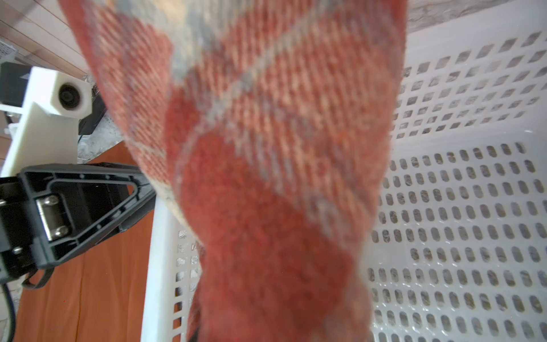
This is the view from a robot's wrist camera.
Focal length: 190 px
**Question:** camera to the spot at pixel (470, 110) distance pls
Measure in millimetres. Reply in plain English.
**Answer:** The spot at pixel (470, 110) is at a depth of 160 millimetres.

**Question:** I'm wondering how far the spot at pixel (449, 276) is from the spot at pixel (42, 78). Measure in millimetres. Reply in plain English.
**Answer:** The vector from the spot at pixel (42, 78) to the spot at pixel (449, 276) has a length of 355 millimetres.

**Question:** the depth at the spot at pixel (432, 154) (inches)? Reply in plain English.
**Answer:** The camera sees the spot at pixel (432, 154) at a depth of 7.6 inches.

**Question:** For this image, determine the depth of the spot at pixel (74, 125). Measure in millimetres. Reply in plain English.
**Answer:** The camera is separated from the spot at pixel (74, 125) by 152 millimetres.

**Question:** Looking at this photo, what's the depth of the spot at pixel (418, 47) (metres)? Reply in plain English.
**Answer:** The spot at pixel (418, 47) lies at roughly 0.118 metres from the camera.

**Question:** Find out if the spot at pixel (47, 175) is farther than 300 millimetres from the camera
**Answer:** No.

